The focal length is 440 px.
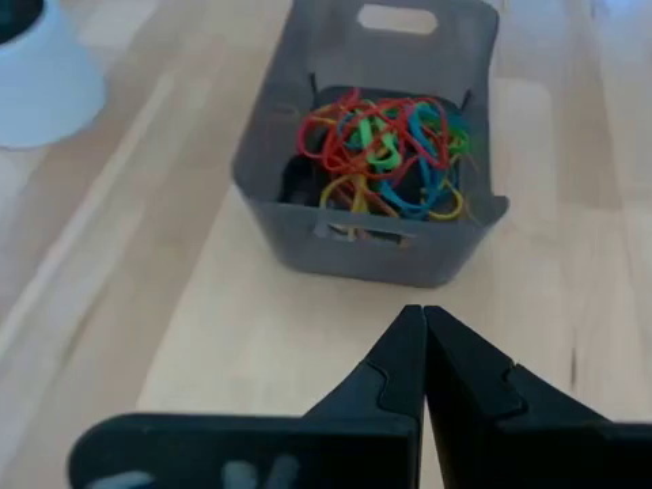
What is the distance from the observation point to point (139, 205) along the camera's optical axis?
31.3cm

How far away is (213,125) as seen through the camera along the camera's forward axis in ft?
1.15

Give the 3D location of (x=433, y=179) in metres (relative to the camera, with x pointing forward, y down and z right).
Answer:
(0.284, -0.042, 0.071)

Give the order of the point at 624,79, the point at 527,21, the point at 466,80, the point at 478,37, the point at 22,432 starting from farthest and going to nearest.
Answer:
1. the point at 527,21
2. the point at 624,79
3. the point at 466,80
4. the point at 478,37
5. the point at 22,432

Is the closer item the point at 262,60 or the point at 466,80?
the point at 466,80

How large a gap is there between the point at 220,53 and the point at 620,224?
352 millimetres

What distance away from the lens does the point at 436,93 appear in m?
0.35

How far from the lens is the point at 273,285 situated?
0.28 m

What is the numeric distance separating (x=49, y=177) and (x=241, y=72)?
0.547 ft

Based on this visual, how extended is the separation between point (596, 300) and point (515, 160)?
12.0 centimetres

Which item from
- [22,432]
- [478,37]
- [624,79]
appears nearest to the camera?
[22,432]

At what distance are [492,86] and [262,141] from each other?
0.22 meters

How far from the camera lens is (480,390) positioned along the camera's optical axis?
0.206 feet

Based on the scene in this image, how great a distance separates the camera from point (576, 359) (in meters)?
0.24

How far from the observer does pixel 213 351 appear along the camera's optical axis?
0.843ft

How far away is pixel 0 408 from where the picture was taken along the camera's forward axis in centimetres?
24.6

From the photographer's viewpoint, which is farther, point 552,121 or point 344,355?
point 552,121

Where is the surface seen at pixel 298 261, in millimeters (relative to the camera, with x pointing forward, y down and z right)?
(265, 10, -16)

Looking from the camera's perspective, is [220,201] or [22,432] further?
[220,201]

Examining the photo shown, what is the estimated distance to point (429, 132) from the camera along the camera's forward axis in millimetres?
294

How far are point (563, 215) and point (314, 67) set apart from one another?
21.6 centimetres

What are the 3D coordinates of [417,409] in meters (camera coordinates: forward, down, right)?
(0.059, 0.023, 0.013)

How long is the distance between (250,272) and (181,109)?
0.16m
